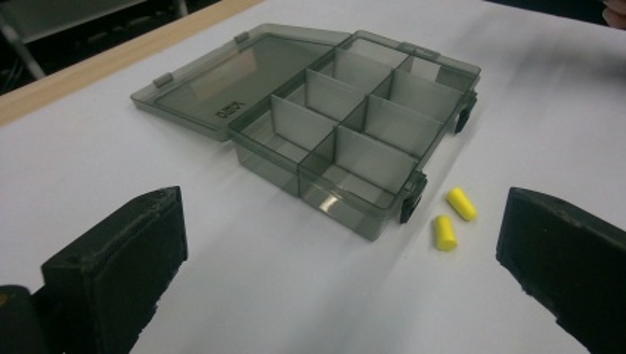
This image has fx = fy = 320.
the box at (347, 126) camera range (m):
0.255
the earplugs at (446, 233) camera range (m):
0.215
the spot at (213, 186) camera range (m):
0.253
